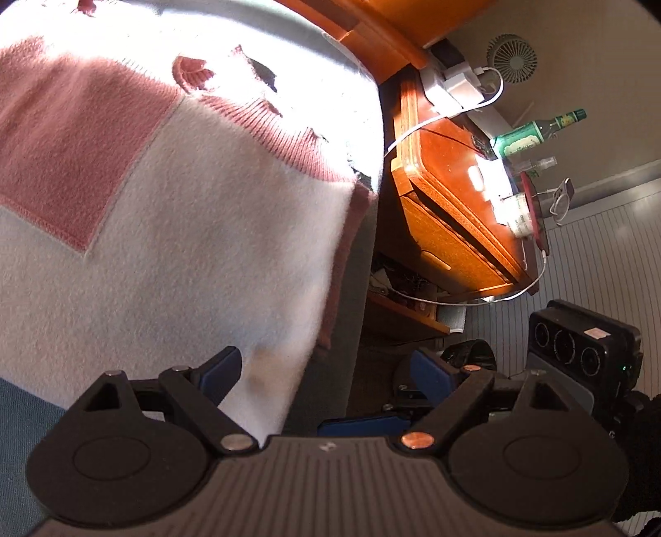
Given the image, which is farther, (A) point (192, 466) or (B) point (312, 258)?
(B) point (312, 258)

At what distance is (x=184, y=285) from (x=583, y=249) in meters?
1.285

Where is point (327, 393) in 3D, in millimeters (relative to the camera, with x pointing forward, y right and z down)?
(226, 0, 89)

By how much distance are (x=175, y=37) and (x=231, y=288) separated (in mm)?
223

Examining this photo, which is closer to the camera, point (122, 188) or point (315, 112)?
point (122, 188)

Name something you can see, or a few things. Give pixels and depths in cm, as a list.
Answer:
- nightstand (450,198): 39.1 cm
- bottle (537,132): 47.3 cm

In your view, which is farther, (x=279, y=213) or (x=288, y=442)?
(x=279, y=213)

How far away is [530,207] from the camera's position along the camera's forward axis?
0.518m

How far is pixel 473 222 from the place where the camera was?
0.436 metres

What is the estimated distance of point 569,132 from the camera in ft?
1.985

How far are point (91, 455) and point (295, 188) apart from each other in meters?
0.195

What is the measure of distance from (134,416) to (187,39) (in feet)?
0.913

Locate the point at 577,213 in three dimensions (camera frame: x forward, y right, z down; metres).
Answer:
(0.901, 0.992, -0.258)

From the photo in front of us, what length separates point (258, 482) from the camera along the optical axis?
0.158ft

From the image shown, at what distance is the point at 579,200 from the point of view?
876 mm

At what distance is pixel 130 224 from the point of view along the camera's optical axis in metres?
0.141

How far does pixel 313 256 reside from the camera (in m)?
0.206

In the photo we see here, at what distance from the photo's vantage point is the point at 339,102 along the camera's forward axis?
30.6 cm
